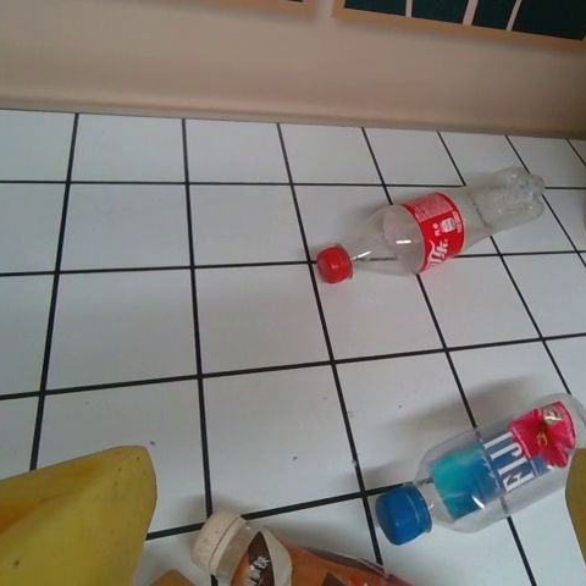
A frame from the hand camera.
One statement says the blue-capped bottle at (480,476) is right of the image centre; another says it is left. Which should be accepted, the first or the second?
the first
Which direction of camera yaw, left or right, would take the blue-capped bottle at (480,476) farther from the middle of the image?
left
